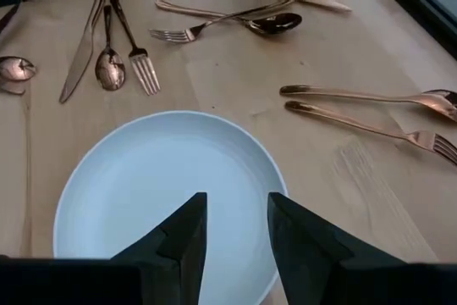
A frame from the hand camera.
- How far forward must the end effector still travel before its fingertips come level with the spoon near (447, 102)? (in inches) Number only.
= 7.4
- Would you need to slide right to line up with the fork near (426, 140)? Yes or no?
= Yes
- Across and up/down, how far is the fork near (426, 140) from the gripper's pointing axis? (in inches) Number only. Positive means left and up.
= (-7.7, -0.9)
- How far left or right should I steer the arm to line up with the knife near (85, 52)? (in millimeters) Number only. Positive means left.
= +176
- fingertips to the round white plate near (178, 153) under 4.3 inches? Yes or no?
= No
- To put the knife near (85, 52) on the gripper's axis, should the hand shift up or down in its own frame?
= up
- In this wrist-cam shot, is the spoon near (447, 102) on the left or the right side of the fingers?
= right
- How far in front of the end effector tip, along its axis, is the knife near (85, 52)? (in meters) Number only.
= 0.281
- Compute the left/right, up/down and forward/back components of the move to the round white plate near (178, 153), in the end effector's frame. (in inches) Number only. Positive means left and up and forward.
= (+1.7, -1.6, +6.3)
